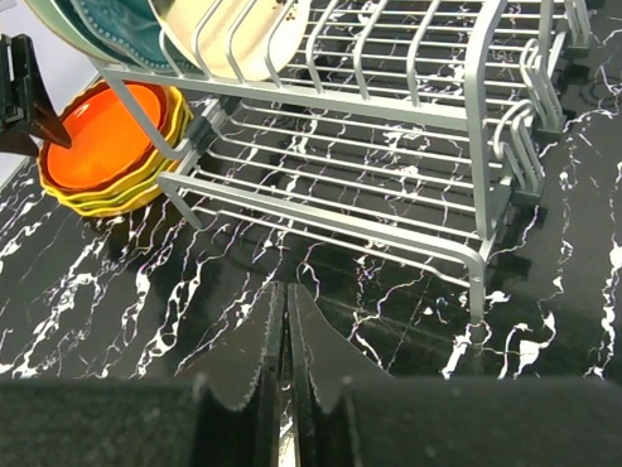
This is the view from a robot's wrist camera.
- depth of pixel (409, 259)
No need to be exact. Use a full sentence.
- Seen from the camera, pixel (409, 259) lies at a depth of 44 centimetres.
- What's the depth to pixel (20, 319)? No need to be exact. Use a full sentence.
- Relative to the camera, pixel (20, 319) sits at a depth of 53 centimetres.
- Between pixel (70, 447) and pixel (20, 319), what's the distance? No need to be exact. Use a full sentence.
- In the real scene, pixel (70, 447) and pixel (20, 319) are separated by 60 centimetres, point to point.
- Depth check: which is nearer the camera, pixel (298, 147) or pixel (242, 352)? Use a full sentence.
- In this photo, of pixel (298, 147) and pixel (242, 352), the one closer to the camera is pixel (242, 352).
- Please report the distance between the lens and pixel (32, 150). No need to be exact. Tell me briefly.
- The camera depth at pixel (32, 150) is 56 centimetres.
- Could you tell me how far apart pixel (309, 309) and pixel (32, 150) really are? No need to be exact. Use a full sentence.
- The direct distance between pixel (309, 309) and pixel (32, 150) works out to 56 centimetres.
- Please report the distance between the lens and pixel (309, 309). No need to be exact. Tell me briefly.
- In camera coordinates, pixel (309, 309) has a depth of 12 centimetres.
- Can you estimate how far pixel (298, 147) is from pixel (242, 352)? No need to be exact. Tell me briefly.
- Between pixel (242, 352) and pixel (298, 147), the distance is 47 centimetres.
